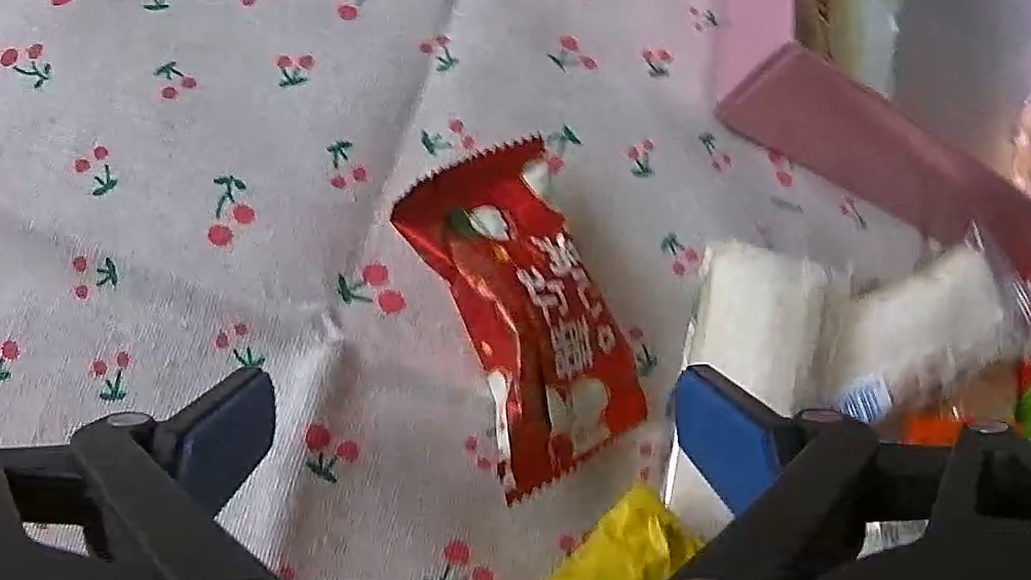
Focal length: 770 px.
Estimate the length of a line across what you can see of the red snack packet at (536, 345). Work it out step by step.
Actual size ≈ 7.9 cm
Edges: (459, 161), (584, 460)
Size in the image = sqrt((584 - 459)^2 + (460 - 161)^2) = 324 px
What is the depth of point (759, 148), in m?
0.241
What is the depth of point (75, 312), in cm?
16.3
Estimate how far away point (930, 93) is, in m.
0.290
